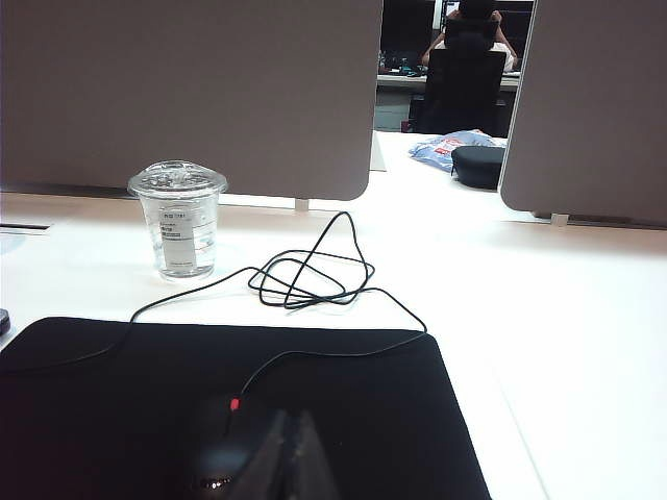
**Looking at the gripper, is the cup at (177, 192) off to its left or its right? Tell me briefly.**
From what I can see, left.

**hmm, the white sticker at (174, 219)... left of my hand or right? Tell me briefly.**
Should be left.

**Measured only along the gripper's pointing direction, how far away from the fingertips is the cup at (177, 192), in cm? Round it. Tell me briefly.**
Approx. 36 centimetres.

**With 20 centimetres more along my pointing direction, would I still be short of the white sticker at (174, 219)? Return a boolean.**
true

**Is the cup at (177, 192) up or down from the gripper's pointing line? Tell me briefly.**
Go down.

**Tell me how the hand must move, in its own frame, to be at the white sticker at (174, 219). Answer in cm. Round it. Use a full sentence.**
The gripper should go 16 centimetres left, 14 centimetres down and 35 centimetres forward.

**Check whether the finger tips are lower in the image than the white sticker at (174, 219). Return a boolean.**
True.

